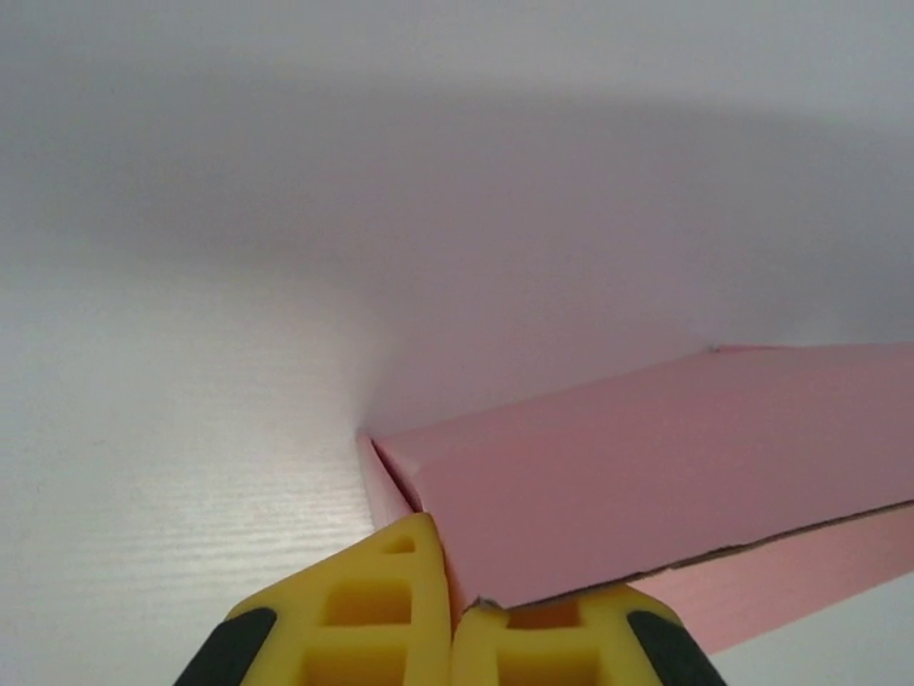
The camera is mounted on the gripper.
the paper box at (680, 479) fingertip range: 1.5 inches
